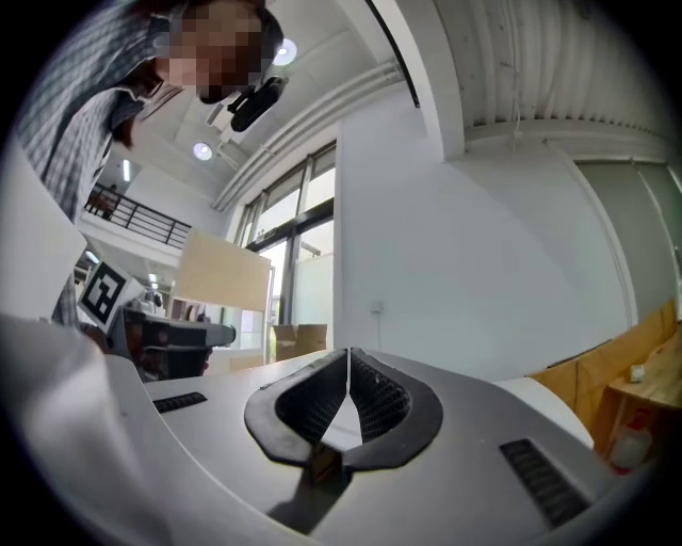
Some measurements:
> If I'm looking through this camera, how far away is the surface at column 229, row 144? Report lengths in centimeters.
314.0 cm or so.
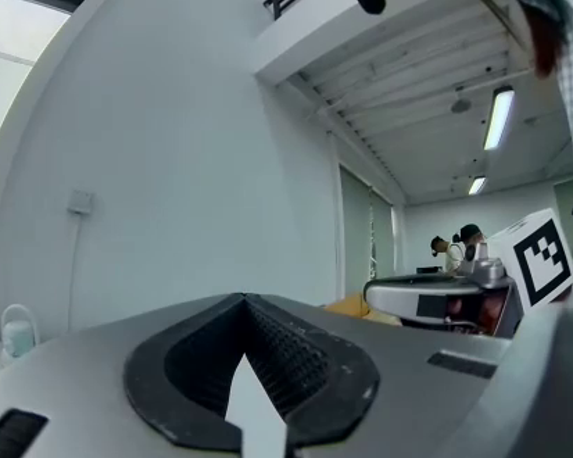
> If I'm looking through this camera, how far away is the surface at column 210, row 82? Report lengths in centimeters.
94.6 cm or so.
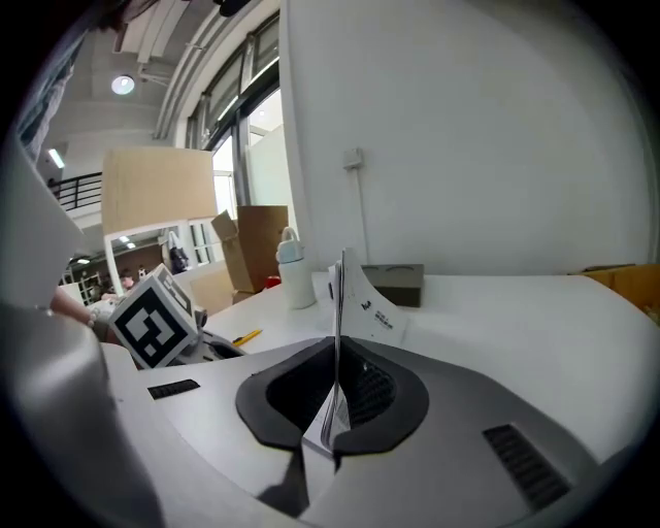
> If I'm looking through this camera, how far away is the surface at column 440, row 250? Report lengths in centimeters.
54.1 cm or so.
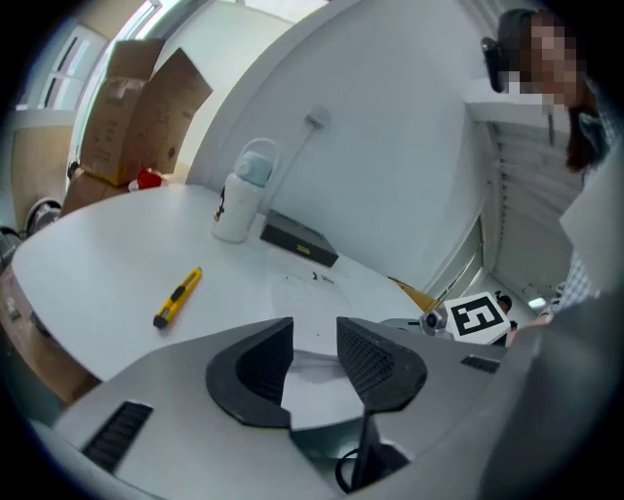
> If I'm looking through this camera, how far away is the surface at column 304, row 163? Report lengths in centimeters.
60.2 cm or so.
